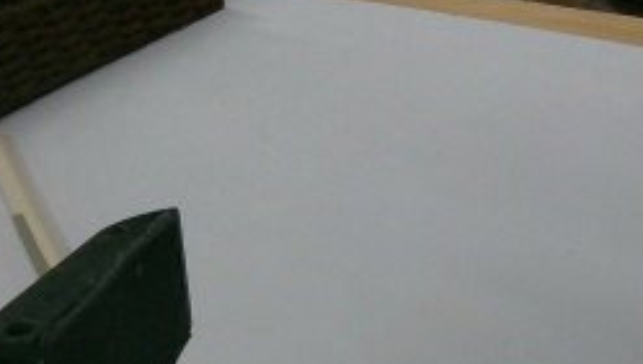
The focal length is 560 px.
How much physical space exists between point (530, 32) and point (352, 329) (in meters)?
0.308

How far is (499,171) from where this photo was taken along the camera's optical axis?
12.20 inches

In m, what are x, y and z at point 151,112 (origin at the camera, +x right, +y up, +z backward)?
(-0.126, 0.052, -0.438)

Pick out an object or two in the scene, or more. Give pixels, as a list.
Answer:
- flat hanger [3, 176]

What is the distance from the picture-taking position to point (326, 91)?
41.6cm

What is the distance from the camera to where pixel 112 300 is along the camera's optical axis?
0.075 metres

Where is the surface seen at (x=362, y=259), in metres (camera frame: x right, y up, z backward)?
(0.021, -0.038, -0.277)

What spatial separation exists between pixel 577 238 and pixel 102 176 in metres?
0.292

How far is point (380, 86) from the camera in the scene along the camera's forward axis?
0.409 metres

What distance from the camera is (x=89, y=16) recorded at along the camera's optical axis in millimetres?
490

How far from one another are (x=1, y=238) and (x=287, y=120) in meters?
0.186

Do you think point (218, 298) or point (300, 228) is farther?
point (300, 228)

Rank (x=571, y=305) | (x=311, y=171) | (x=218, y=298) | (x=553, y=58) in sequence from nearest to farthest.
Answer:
(x=571, y=305), (x=218, y=298), (x=311, y=171), (x=553, y=58)

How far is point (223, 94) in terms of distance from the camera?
1.447 ft

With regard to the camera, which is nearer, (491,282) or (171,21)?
(491,282)

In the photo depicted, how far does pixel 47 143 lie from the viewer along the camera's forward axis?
42.7 cm

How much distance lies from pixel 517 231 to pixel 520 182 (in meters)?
0.039

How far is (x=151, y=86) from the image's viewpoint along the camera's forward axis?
0.472 meters
